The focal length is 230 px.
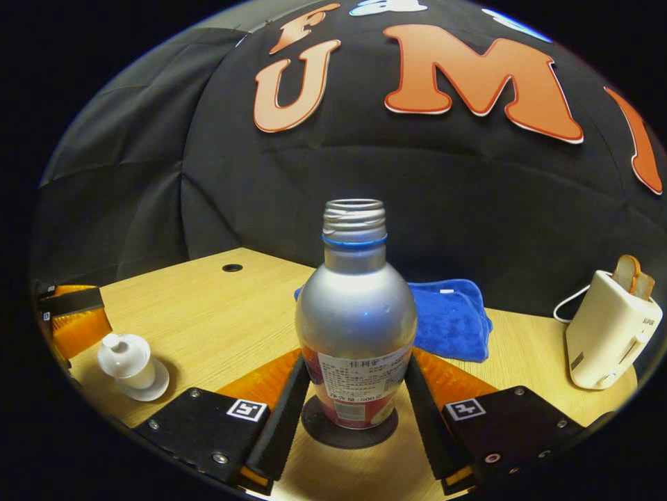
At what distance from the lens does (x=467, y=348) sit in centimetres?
24.0

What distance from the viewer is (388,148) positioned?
346 mm

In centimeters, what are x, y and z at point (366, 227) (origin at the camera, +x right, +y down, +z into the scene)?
(1.2, -1.0, 8.4)

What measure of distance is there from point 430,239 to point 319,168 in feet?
0.900

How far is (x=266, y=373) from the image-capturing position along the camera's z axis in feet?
0.355

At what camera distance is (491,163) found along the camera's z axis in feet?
0.848

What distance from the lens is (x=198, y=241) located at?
752mm

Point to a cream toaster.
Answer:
(606, 334)

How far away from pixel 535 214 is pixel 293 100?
56.5 cm

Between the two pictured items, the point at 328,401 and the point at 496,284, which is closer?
the point at 328,401

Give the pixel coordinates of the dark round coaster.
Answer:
(349, 433)

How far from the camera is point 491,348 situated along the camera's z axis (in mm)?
246

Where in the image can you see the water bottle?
(356, 316)

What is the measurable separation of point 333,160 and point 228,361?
1.409 feet

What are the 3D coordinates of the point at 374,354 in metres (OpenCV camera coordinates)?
(0.016, 0.050, 0.084)

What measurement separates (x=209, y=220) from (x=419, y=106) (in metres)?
0.731

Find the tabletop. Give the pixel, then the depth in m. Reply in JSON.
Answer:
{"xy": [200, 320], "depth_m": 0.317}

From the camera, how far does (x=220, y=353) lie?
9.75 inches

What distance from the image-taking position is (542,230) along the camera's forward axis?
0.244 meters

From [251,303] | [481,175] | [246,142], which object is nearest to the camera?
[481,175]

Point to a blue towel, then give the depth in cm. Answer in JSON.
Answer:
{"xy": [450, 320], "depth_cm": 29.6}

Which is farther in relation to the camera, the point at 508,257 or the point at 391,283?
the point at 508,257
